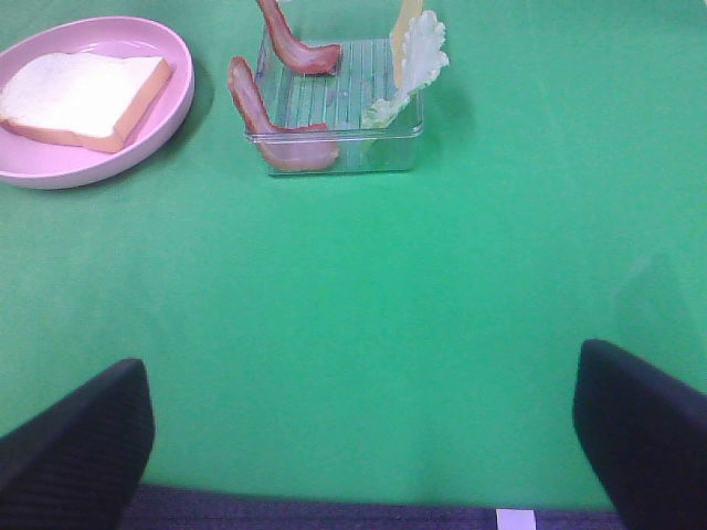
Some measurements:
<question>what depth is point 283,102 at</question>
<answer>49.2 centimetres</answer>
<question>Which of point 172,367 and point 576,74 is at the greater distance from the camera?</question>
<answer>point 576,74</answer>
<question>Please compare point 420,247 and point 571,88 and say which is nearer to the camera.</question>
<answer>point 420,247</answer>
<question>Checking: how far is point 576,74 from point 571,88?</question>
<answer>2.0 centimetres</answer>
